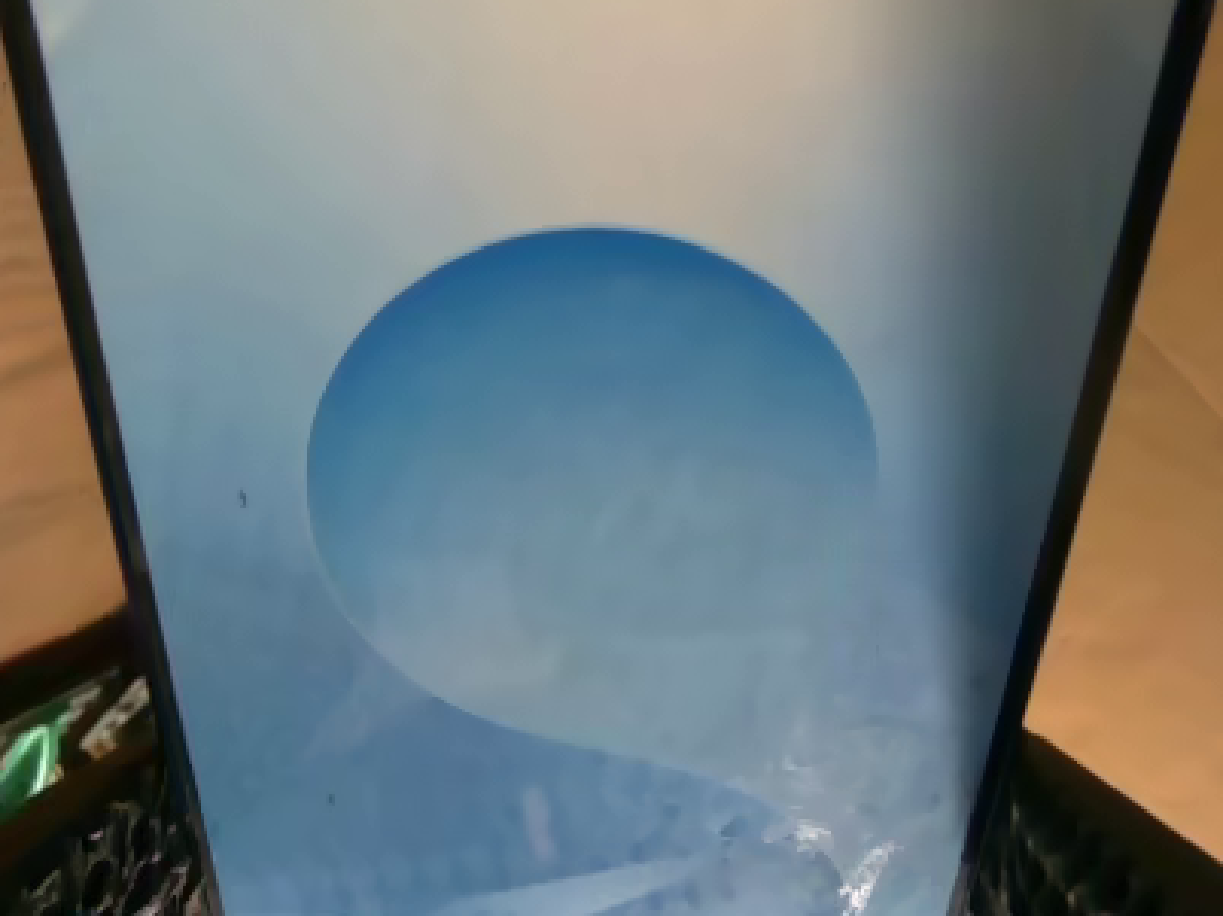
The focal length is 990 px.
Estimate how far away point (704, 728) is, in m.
0.083
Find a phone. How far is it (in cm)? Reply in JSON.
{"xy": [600, 202], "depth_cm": 6.6}
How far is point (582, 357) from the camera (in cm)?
7.0
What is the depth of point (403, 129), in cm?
6.4
